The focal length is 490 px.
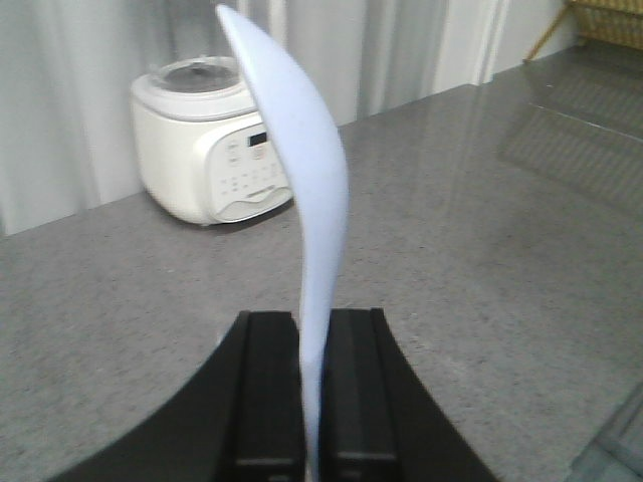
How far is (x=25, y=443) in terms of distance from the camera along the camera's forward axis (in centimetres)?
42.6

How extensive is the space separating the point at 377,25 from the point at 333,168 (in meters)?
0.914

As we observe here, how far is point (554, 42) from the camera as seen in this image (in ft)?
4.376

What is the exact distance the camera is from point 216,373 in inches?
3.46

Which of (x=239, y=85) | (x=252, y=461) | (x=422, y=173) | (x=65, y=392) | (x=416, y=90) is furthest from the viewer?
(x=416, y=90)

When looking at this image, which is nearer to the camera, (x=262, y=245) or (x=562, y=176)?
(x=262, y=245)

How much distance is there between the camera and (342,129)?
3.075 feet

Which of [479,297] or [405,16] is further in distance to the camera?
[405,16]

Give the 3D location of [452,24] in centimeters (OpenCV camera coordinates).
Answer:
(29.7, -41.2, 104.9)

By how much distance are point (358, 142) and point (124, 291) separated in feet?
1.654

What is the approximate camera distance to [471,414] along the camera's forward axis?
455mm

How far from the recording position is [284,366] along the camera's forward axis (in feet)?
0.319

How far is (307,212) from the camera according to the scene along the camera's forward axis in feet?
0.346

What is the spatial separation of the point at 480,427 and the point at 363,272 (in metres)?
0.220

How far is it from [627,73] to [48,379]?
1390mm

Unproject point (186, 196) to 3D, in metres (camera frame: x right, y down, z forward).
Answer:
(-0.157, -0.030, 0.628)

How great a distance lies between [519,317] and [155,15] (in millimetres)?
574

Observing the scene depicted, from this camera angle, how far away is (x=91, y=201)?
0.730 meters

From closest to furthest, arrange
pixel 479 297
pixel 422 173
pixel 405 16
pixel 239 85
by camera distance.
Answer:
pixel 479 297
pixel 239 85
pixel 422 173
pixel 405 16

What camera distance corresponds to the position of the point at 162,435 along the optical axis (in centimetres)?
7.1

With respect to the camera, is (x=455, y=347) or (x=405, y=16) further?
(x=405, y=16)

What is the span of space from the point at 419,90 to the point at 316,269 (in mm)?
1052

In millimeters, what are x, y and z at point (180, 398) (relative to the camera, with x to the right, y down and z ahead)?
(-21, 29, 81)
